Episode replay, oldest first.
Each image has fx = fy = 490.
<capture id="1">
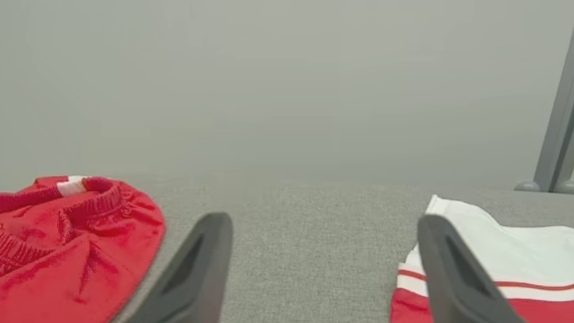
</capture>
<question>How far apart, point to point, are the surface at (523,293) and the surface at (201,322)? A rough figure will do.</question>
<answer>It comes to 26 centimetres.</answer>
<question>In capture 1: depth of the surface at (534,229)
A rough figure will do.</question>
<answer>It's 36 centimetres away.</answer>
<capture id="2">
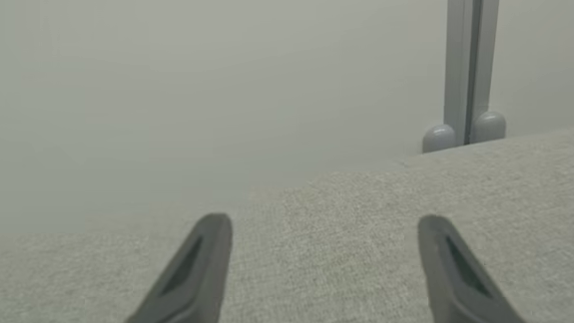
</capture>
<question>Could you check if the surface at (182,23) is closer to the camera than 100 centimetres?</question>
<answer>Yes.</answer>
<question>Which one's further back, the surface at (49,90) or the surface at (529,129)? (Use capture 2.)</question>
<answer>It's the surface at (529,129).</answer>
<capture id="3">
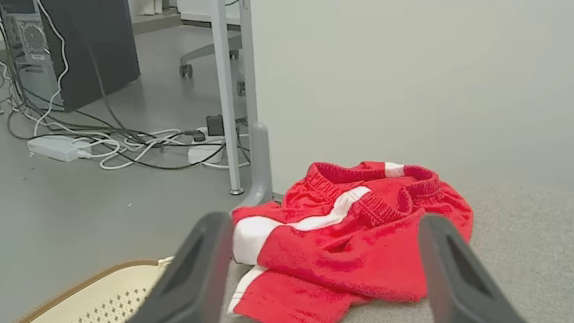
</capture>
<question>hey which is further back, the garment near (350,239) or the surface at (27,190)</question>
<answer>Farther: the surface at (27,190)</answer>
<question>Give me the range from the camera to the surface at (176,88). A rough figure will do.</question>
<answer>223 centimetres from the camera.</answer>
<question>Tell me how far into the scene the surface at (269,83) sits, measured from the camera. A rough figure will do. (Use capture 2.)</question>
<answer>Roughly 51 centimetres from the viewpoint.</answer>
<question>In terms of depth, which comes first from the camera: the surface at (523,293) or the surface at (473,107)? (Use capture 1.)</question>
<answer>Closer: the surface at (523,293)</answer>
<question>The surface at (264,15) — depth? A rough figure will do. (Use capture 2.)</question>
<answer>Roughly 48 centimetres.</answer>
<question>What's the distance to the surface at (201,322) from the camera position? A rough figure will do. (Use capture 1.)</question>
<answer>Depth: 8 centimetres.</answer>
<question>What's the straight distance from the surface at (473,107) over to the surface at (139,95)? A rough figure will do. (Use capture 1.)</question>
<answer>They're about 51 centimetres apart.</answer>
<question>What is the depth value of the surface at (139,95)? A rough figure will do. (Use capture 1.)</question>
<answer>I'd estimate 79 centimetres.</answer>
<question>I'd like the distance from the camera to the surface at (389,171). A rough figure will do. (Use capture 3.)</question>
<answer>50 centimetres, roughly.</answer>
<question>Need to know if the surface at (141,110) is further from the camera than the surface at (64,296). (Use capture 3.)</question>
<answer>Yes.</answer>
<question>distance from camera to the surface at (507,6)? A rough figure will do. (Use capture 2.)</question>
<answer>About 52 centimetres.</answer>
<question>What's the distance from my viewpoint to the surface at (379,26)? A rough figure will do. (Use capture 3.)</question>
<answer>The depth is 85 centimetres.</answer>
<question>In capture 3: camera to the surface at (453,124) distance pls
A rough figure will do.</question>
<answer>It's 83 centimetres away.</answer>
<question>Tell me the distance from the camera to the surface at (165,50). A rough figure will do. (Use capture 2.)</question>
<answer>It's roughly 49 centimetres from the lens.</answer>
